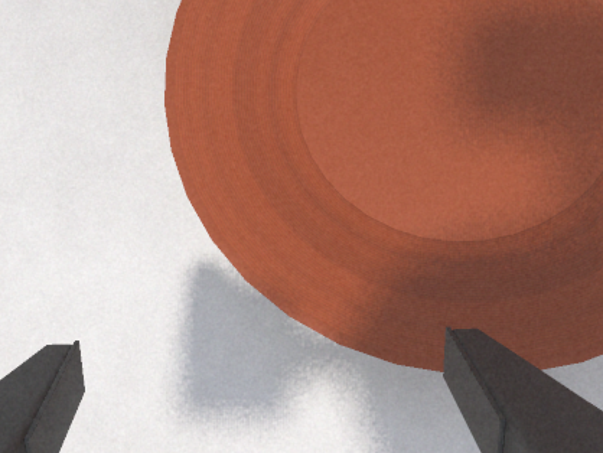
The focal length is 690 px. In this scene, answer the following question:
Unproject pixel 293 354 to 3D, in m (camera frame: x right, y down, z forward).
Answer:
(-0.002, 0.036, 0.198)

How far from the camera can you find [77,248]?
213 mm

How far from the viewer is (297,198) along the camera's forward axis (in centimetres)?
19.9

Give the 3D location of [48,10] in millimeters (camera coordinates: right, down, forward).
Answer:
(-88, -75, 235)

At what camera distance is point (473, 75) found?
0.679ft

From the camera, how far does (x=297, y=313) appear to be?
0.589ft

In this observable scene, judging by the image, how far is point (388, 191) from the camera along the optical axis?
202 mm

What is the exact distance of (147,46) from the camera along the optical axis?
0.744ft

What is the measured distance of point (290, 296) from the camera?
18.2 centimetres

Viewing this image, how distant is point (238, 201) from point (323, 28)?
0.213ft

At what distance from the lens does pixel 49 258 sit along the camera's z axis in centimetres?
21.3
